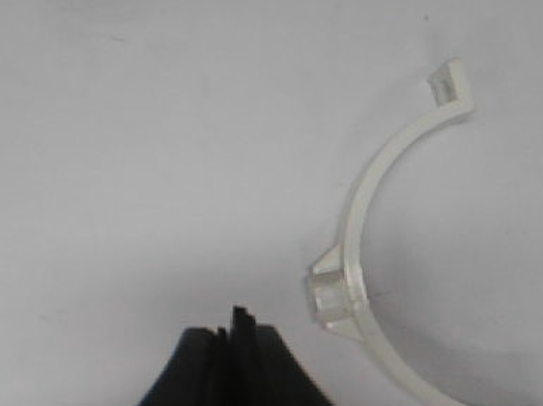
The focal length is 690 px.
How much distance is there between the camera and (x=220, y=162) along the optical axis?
0.273 m

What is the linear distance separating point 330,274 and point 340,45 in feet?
0.312

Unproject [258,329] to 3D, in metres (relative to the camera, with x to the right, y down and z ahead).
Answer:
(-0.002, 0.022, 0.122)

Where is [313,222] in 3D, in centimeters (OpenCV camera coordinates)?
(1.6, 0.7, 27.1)

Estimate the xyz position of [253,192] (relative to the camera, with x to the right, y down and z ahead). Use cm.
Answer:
(-0.7, -0.4, 27.1)

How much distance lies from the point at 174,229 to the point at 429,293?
0.332ft

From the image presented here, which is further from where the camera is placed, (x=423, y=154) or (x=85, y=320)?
(x=423, y=154)

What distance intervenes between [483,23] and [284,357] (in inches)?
8.72

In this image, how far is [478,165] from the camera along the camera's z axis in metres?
0.280

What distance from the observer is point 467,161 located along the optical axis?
0.280 m

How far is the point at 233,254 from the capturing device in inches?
10.50

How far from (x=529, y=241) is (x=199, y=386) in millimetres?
209

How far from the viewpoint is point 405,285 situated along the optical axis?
26.9cm

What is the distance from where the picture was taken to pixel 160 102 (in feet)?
0.901

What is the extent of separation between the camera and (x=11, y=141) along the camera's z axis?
0.875 ft

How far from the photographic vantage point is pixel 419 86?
28.4cm

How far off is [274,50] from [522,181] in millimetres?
111

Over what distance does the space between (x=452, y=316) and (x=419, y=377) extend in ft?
0.114

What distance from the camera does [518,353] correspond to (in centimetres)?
26.8
